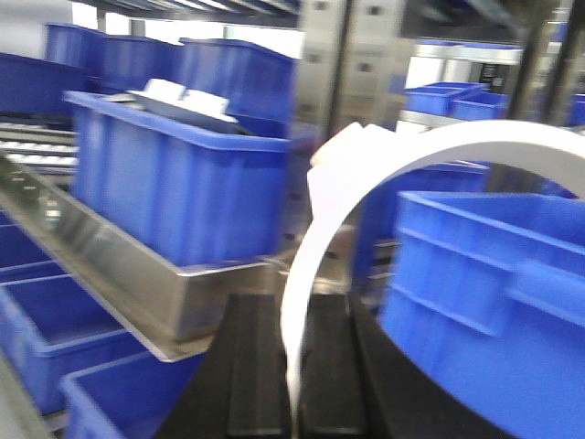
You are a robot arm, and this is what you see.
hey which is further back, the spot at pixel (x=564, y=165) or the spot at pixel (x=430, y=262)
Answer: the spot at pixel (x=430, y=262)
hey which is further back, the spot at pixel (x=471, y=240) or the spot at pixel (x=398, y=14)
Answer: the spot at pixel (x=398, y=14)
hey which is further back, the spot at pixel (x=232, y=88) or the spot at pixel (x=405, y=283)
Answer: the spot at pixel (x=232, y=88)
